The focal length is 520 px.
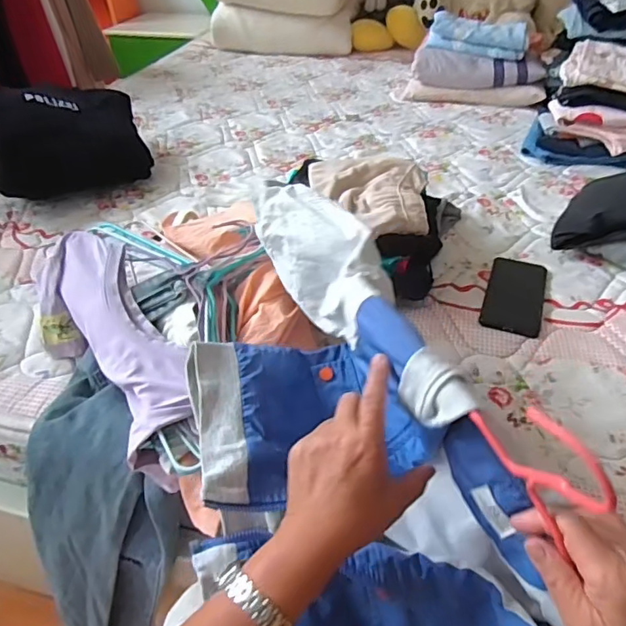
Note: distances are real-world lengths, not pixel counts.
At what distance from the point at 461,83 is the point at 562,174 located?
435 millimetres

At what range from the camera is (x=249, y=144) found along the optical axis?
3.801 ft

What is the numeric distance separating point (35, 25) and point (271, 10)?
660 millimetres

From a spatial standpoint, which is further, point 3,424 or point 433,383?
point 3,424

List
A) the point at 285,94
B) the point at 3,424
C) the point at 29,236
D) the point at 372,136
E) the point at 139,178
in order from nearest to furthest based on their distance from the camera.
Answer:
the point at 3,424 → the point at 29,236 → the point at 139,178 → the point at 372,136 → the point at 285,94

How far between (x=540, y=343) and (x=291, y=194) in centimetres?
37.1

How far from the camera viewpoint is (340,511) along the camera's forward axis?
384mm

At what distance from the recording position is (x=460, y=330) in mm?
698

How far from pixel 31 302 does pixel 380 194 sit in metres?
0.51

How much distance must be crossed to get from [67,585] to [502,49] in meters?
1.41

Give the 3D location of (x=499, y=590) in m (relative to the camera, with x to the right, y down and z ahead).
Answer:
(0.148, 0.219, 0.417)

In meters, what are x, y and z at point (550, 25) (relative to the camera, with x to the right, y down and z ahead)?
(0.847, -1.026, 1.835)

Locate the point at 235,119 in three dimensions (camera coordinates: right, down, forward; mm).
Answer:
(-184, -469, 1262)

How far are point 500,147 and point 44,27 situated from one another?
120.0cm

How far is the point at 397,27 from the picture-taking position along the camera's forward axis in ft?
5.55

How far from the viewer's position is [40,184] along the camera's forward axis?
92.7cm

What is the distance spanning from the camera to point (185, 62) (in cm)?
159.0

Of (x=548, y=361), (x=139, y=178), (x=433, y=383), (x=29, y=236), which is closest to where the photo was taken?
(x=433, y=383)

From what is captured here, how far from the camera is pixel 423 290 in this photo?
0.75m

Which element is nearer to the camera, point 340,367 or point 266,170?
point 340,367

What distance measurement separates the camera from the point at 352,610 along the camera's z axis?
46.7 cm

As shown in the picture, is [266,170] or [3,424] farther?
[266,170]

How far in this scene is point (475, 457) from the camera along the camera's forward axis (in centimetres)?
40.5
